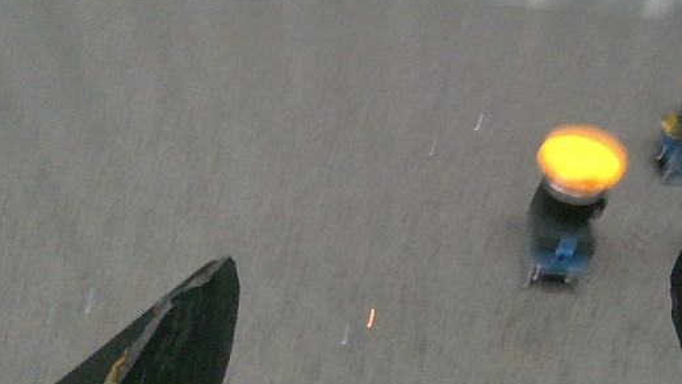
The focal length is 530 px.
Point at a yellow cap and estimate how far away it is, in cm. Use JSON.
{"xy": [584, 161], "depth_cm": 23.2}
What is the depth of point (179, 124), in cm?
39.0
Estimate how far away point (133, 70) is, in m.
0.461
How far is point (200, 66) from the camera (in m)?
0.472
